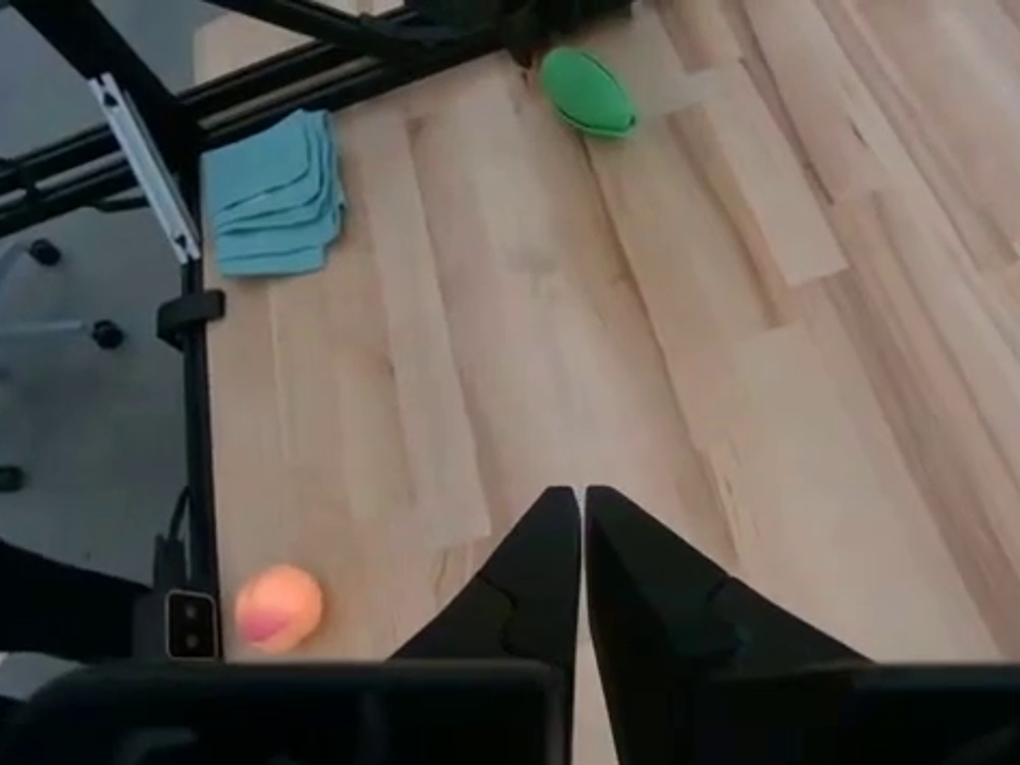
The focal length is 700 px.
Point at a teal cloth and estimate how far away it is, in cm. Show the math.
Pixel: (275, 193)
Edge pixels: (206, 209), (341, 186)
Span in the image = √((341 - 206)² + (209 - 186)²) = 137 px
Physical span ≈ 11.8 cm
Distance = focal length · physical span / span in the image = 700 · 11.8 / 137 = 60.3 cm
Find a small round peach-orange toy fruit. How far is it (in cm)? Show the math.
Pixel: (279, 604)
Edge pixels: (250, 579), (308, 637)
Span in the image = √((308 - 250)² + (637 - 579)²) = 82 px
Physical span ≈ 5.0 cm
Distance = focal length · physical span / span in the image = 700 · 5.0 / 82 = 42.7 cm
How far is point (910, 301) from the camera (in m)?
0.450
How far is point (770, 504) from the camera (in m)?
0.422
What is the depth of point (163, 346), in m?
1.655
